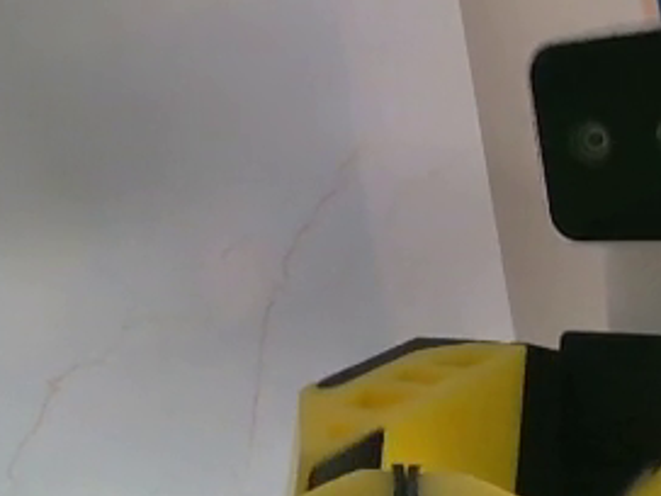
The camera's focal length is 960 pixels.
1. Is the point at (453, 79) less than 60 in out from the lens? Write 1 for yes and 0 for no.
1
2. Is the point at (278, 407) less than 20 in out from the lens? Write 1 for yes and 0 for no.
1
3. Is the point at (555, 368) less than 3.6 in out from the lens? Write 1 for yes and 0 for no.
0
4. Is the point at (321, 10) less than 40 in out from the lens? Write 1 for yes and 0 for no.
1
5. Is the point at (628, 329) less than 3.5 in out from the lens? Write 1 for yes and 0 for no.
0
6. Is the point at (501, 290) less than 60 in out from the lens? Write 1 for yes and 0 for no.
1
